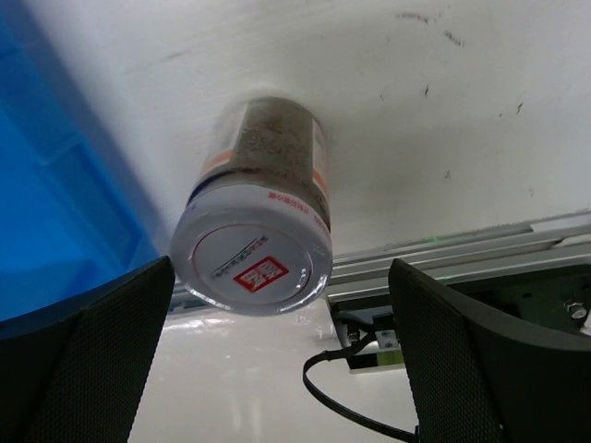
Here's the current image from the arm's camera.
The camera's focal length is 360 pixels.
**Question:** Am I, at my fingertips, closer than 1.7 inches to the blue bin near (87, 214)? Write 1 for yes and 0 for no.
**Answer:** 0

